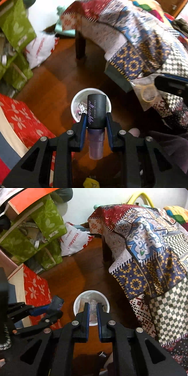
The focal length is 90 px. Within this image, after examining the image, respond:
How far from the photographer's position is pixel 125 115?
23.80 inches

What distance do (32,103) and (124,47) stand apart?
666 millimetres

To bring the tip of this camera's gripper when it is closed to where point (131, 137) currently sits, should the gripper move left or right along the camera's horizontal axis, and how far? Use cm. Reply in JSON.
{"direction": "right", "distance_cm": 3.0}

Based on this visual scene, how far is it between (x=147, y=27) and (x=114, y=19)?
121 mm

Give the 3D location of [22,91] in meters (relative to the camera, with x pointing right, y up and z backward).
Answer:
(-0.578, 0.016, -0.549)

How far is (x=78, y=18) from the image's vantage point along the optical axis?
0.290 meters

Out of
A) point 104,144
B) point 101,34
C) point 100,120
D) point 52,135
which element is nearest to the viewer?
point 100,120

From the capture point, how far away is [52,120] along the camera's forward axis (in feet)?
1.771

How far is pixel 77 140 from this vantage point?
71mm

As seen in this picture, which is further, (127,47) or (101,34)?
(101,34)

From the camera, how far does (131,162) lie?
1.66 inches

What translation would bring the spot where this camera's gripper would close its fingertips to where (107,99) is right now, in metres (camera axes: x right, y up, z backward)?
(0.061, 0.006, -0.292)

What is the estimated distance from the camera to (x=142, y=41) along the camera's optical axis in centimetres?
23.5

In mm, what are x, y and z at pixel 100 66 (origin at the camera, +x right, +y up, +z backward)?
(55, 224, -690)

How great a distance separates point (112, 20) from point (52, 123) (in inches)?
25.86

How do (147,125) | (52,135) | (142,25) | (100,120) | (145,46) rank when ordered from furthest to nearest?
(147,125) > (52,135) > (145,46) > (142,25) > (100,120)

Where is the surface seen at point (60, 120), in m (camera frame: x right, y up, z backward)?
(-0.226, -0.178, -0.548)

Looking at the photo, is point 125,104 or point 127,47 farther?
point 125,104

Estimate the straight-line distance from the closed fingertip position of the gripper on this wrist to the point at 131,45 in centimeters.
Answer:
26.3

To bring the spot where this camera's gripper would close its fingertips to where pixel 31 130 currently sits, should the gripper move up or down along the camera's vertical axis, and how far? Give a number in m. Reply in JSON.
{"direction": "down", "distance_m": 0.141}

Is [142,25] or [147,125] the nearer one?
[142,25]

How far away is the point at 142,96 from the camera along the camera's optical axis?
128mm

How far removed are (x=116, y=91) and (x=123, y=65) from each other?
364 mm

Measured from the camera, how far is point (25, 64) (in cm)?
47.2

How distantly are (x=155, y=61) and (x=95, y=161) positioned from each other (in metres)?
0.687

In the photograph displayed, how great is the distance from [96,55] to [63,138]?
2.454ft

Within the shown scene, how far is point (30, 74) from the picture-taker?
0.561m
